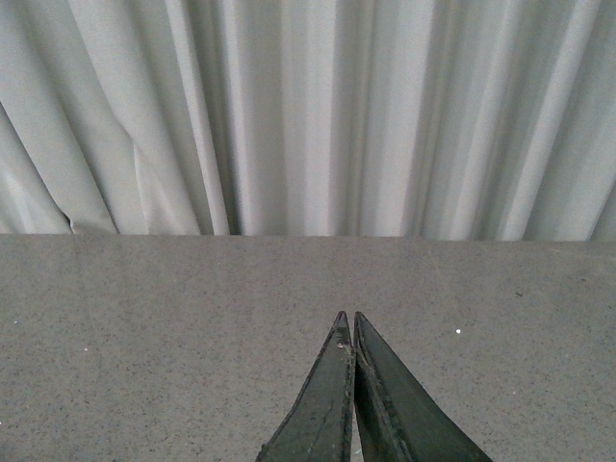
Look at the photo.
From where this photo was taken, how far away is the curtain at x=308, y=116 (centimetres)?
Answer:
Depth: 62 cm.
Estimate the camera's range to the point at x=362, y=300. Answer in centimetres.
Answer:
Around 54 cm.
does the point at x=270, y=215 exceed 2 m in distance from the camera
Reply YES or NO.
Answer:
NO.
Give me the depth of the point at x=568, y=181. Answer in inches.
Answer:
The depth is 26 in.
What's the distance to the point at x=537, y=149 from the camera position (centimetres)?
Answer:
61 cm or so.
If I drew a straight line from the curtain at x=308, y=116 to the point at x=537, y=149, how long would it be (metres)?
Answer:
Looks like 0.37 m.
